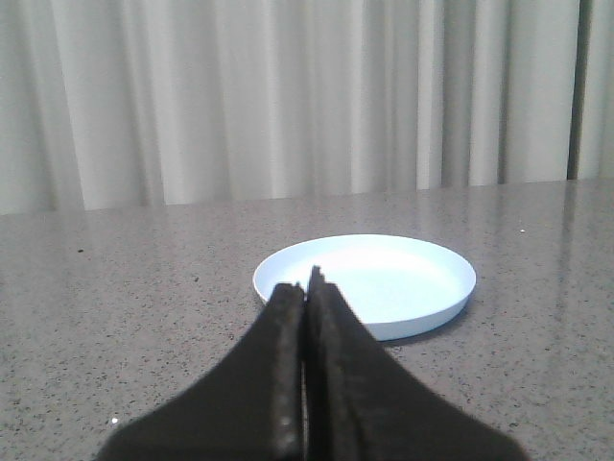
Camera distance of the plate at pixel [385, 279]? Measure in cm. It's 43.2cm away.
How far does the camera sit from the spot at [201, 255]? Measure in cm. 52.1cm or so.
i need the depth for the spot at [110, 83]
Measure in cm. Looks like 72.6cm.
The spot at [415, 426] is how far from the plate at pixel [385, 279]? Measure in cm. Best guess: 37.5cm.
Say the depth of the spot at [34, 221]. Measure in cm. 70.4cm from the camera.
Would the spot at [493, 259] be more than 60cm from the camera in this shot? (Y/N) N
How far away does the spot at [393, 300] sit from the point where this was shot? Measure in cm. It's about 39.0cm away.
